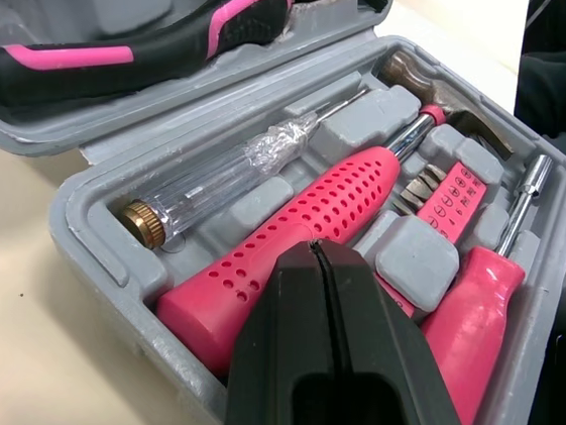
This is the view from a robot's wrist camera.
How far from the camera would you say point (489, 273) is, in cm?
The camera is 11.6 cm from point (489, 273).

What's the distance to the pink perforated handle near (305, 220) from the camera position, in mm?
The pink perforated handle near (305, 220) sits about 108 mm away.

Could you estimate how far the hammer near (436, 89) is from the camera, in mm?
That's 172 mm.

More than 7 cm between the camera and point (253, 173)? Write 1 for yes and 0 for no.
1

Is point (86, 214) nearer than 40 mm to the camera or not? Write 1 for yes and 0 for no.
0

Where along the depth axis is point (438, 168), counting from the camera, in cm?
Maybe 15.2 cm.

